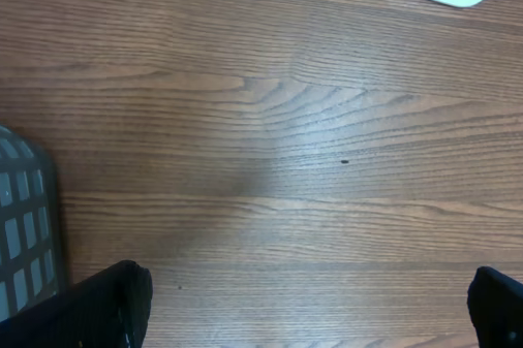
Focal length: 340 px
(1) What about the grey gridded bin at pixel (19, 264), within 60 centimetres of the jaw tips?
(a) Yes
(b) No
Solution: (a) Yes
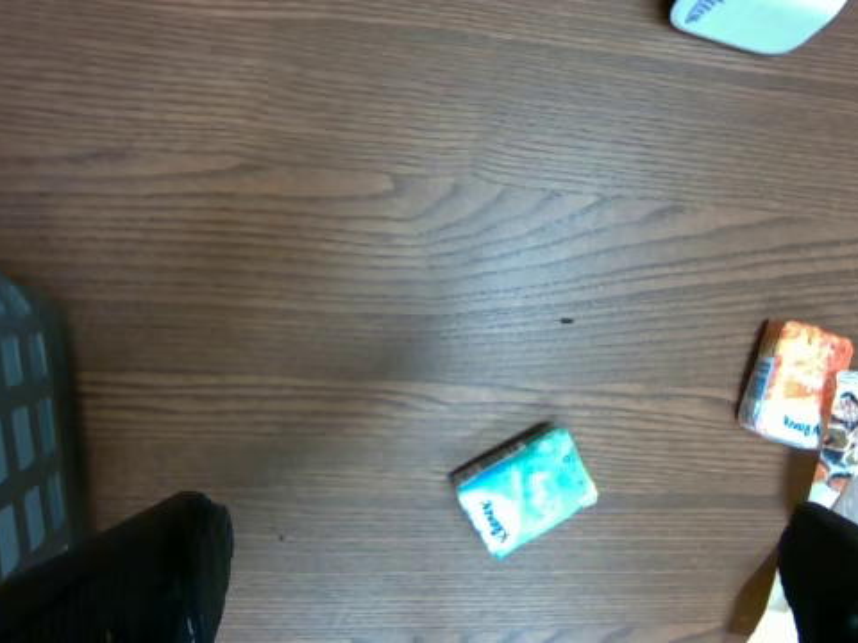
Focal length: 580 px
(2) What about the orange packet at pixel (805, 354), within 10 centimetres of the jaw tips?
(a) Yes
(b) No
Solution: (b) No
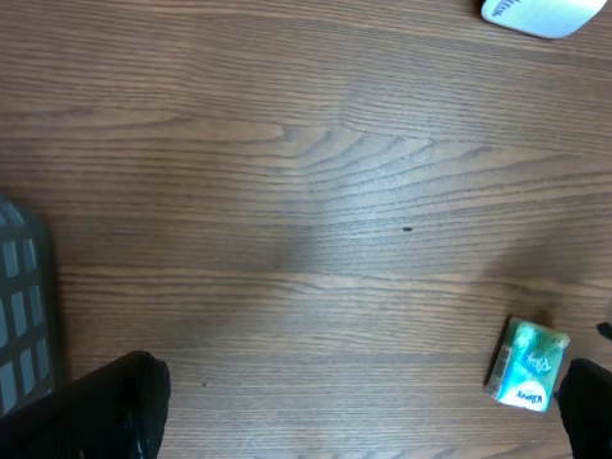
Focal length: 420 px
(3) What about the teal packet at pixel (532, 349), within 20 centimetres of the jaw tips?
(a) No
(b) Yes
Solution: (a) No
